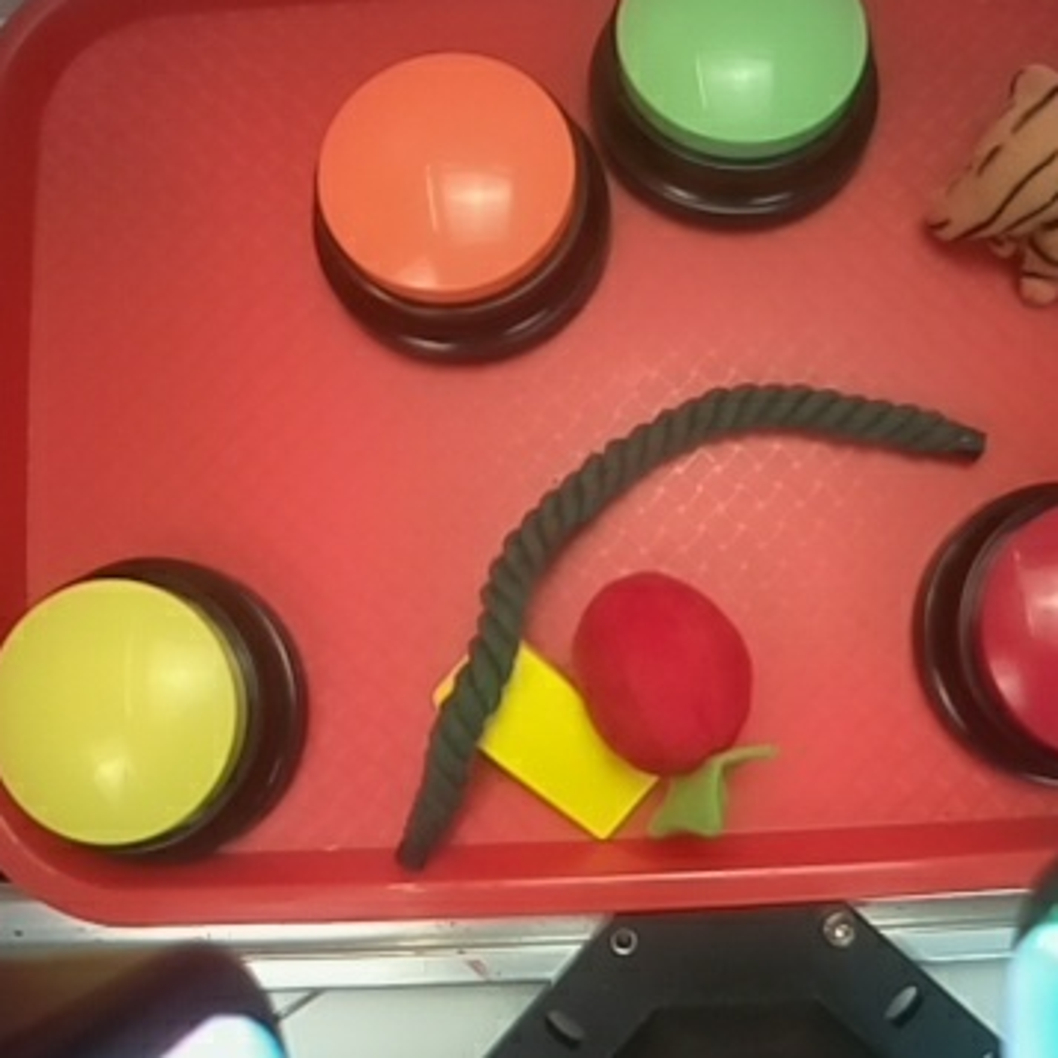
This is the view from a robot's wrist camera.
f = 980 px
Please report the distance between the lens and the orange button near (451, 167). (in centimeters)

25.8cm

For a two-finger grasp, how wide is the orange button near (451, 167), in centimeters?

7.0cm

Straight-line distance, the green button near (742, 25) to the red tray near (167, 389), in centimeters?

19.6cm

